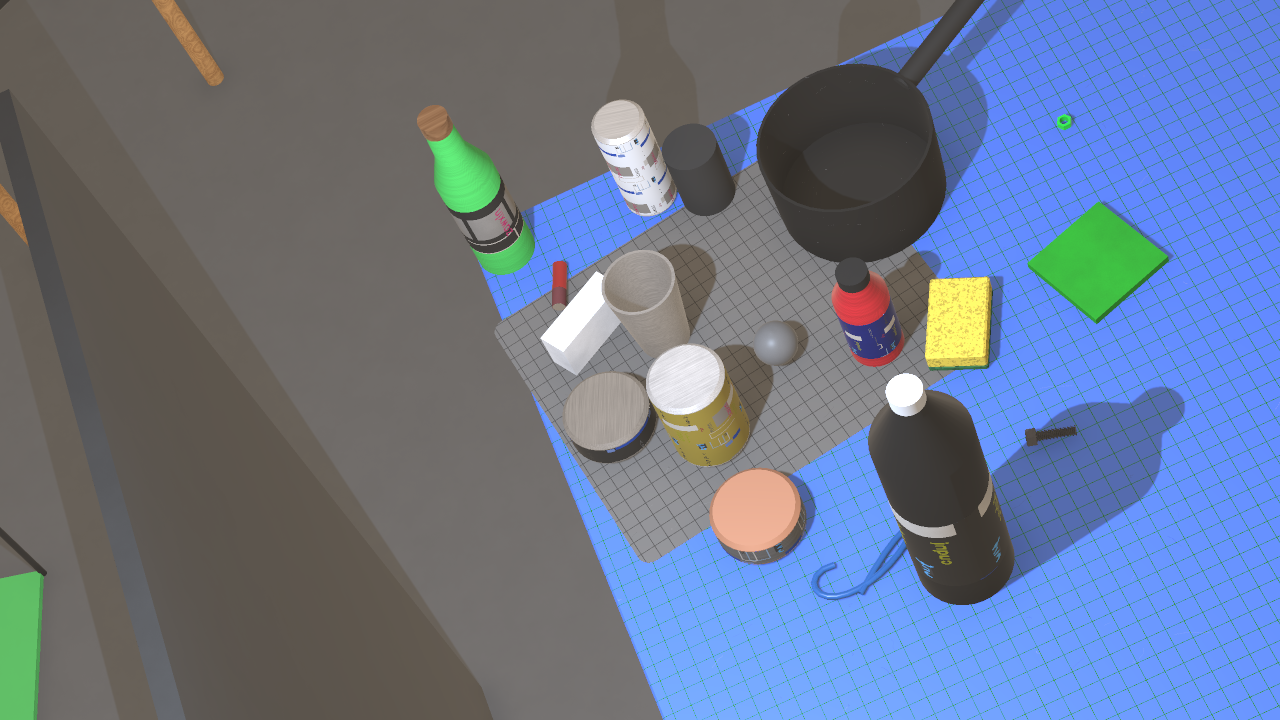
The pot at (859, 153): more than 5 ft from the lens or not?
(A) Yes (B) No
=> A
The bottle at (866, 314) — depth?
(A) 4 ft (B) 8 ft
=> B
Checking: how far is the can at (698, 405) from my camera right now?
(A) 1 ft (B) 2 ft (C) 8 ft (D) 4 ft
=> C
depth of pixel (867, 717)
(A) 4 ft (B) 7 ft (C) 3 ft (D) 5 ft
=> B
what is the distance from camera to pixel (389, 266) minus the distance to pixel (796, 179)
(A) 2 ft (B) 6 ft (C) 4 ft (D) 3 ft
=> C
what depth is pixel (574, 300) at
(A) 8 ft (B) 4 ft (C) 2 ft
=> A
Find the distance between pixel (867, 717) and the pot at (859, 153).
(A) 2 ft (B) 3 ft (C) 1 ft
=> A
